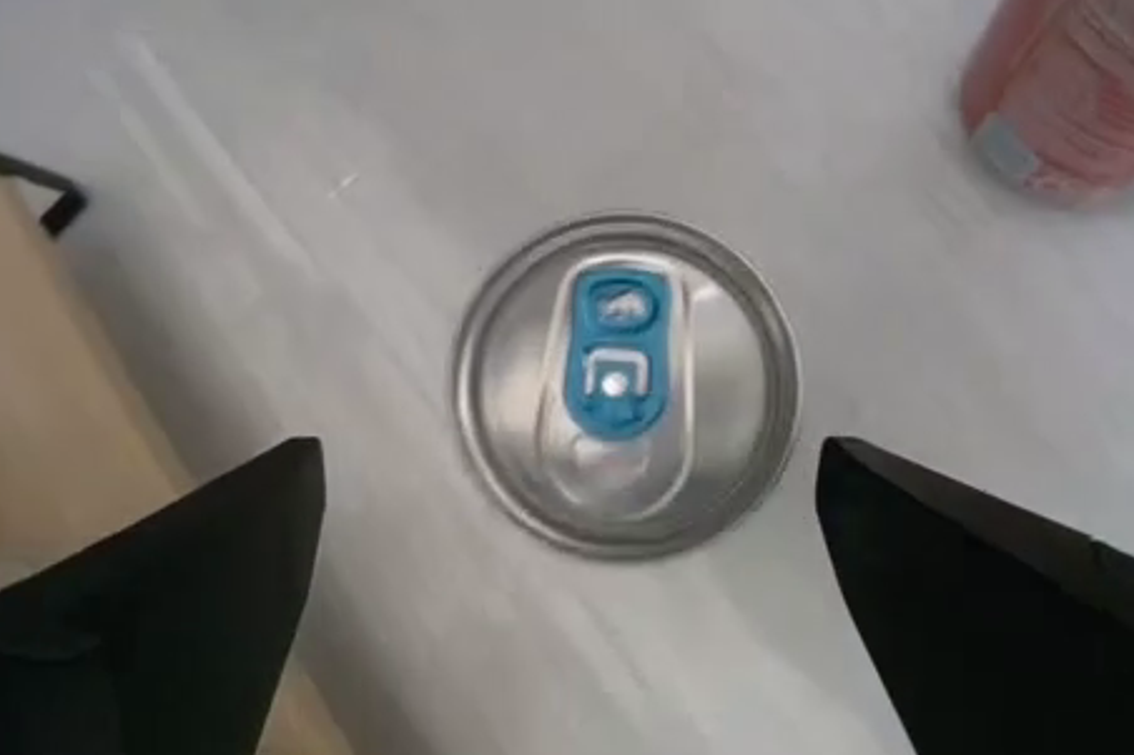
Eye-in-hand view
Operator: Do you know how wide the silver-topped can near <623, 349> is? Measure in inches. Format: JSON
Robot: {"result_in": 4.2}
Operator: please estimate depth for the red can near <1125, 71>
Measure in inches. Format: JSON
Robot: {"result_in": 6.2}
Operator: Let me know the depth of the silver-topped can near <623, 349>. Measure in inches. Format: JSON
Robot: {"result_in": 10.0}
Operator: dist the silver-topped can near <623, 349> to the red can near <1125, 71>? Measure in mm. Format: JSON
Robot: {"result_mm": 139}
